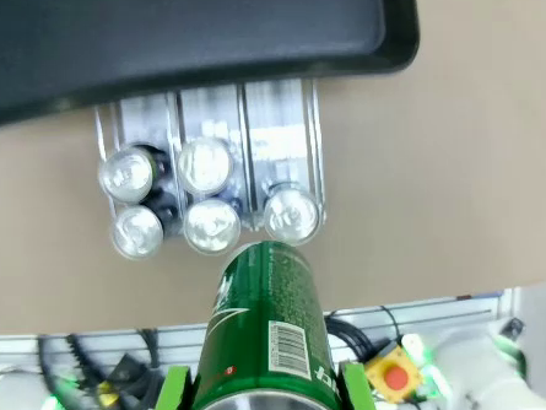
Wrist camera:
What's the 3D distance the tray located at [167, 16] to the green can located at [266, 335]?
1) 57.3 cm 2) 27.3 cm
Answer:
2
Does the green can located at [266, 335] sit beyond the 20 cm mark from the camera?
1) No 2) Yes
Answer:
1
Which sits closer to the camera, the tray located at [167, 16] or the desk located at [472, 163], in this frame?
1) the desk 2) the tray
Answer:
2
Estimate how far from the lens the surface at [118, 370] is.
1) 38.0 cm 2) 20.5 cm 3) 70.7 cm
Answer:
3
Estimate how far from the lens the surface at [190, 150] is.
1) 82.4 cm 2) 38.8 cm
Answer:
2
I need to know if the surface at [492, 26] is closer than 90 cm to the camera.
1) Yes 2) No
Answer:
1
What distance separates the surface at [106, 291] from the camera?
1) 54.7 cm 2) 85.6 cm
Answer:
1
